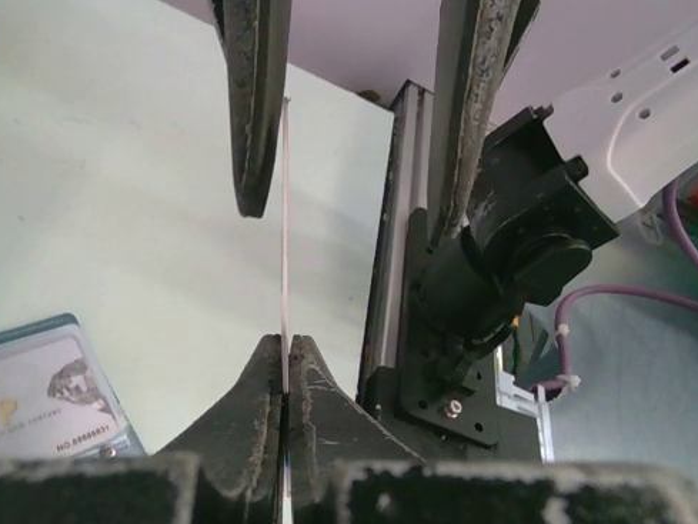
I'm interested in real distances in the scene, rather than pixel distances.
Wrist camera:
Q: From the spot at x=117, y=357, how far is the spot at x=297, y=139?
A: 0.265 m
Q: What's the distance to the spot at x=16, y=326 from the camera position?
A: 0.300 m
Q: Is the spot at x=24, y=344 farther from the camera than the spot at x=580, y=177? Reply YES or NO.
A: NO
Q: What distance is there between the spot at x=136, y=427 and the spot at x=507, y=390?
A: 0.254 m
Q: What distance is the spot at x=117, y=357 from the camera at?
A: 0.316 m
